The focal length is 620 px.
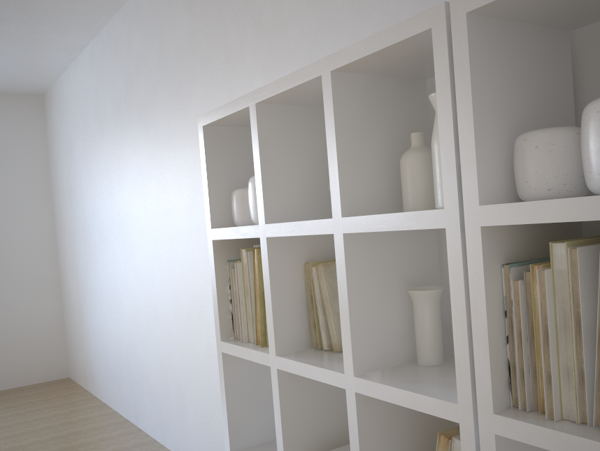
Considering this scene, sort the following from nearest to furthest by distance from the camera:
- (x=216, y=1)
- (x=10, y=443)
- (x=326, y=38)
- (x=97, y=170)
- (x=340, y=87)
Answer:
(x=340, y=87) < (x=326, y=38) < (x=216, y=1) < (x=10, y=443) < (x=97, y=170)

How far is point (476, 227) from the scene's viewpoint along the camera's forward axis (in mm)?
1203

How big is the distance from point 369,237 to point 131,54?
2.80 meters

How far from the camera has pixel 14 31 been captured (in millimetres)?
4278

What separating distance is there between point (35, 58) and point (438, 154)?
440 centimetres

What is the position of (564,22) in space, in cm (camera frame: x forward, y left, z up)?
(130, -56, 42)

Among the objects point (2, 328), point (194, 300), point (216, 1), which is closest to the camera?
point (216, 1)

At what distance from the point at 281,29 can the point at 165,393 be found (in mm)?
2414

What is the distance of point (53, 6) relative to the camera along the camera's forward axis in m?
3.89

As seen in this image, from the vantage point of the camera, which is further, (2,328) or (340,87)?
(2,328)

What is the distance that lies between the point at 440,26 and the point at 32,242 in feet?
18.5

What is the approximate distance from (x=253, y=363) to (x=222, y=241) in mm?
470

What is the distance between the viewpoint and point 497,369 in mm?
1206

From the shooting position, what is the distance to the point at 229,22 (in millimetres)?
2770

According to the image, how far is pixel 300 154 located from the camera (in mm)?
1987

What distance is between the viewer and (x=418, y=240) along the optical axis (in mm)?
1712

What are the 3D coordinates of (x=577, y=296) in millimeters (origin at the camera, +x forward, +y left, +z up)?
(1092, -495, -127)

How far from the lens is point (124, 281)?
437cm

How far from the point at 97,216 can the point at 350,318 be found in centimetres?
369

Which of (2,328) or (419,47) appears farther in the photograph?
(2,328)

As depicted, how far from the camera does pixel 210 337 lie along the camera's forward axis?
320cm

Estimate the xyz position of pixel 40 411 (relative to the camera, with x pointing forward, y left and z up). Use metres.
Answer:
(5.01, 2.09, -1.50)

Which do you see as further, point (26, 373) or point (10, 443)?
point (26, 373)
